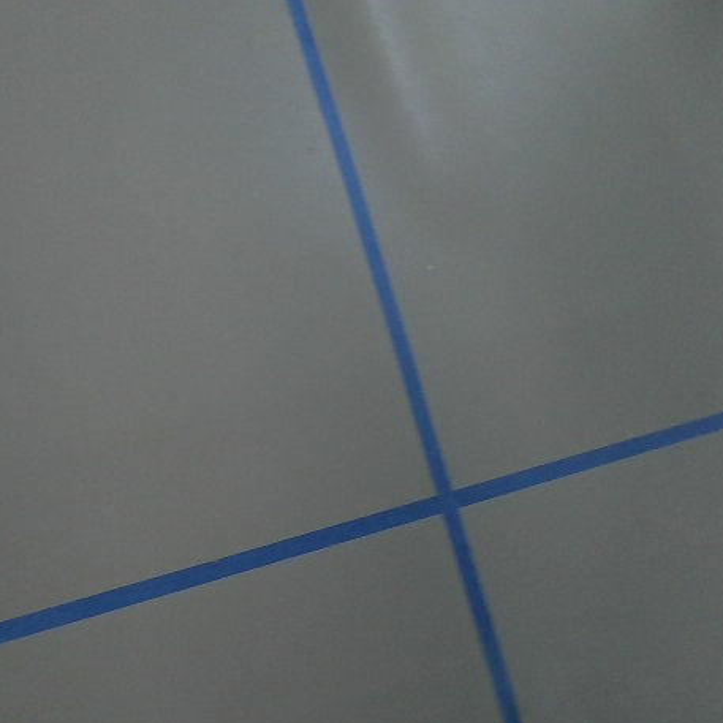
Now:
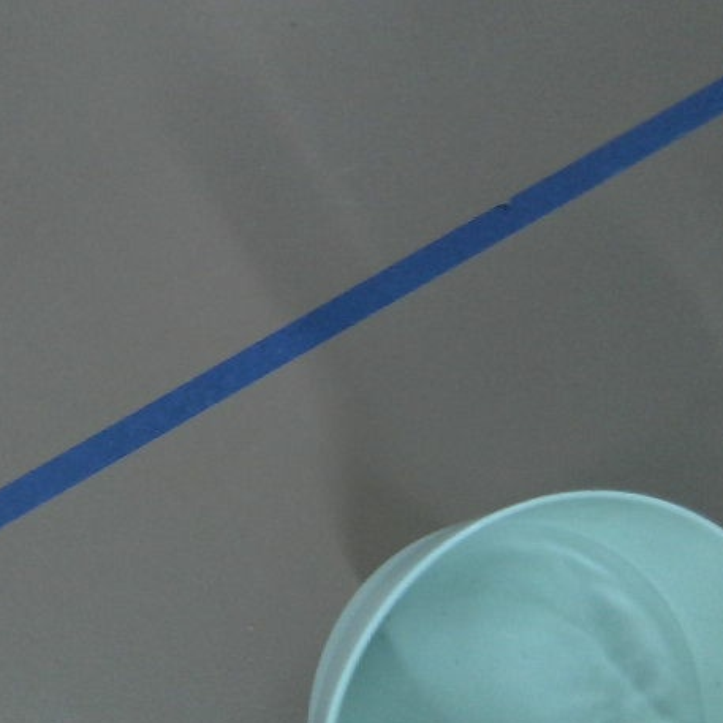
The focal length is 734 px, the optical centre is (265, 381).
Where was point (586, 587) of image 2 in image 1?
out of view
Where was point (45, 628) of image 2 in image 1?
out of view
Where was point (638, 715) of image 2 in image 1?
out of view
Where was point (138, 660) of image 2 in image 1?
out of view
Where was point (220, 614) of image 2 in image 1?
out of view
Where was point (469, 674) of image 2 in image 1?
out of view
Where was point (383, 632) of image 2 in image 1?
out of view
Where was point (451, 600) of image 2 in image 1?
out of view
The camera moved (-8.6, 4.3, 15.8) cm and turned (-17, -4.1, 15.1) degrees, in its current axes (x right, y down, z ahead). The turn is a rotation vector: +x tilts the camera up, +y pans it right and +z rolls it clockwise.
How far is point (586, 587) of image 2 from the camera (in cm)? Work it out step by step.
Same point in image 1: out of view, so can't triangulate
Depth by eye ≈ 21.6 cm
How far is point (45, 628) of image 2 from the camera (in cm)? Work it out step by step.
Same point in image 1: out of view, so can't triangulate
Depth by eye ≈ 22.6 cm
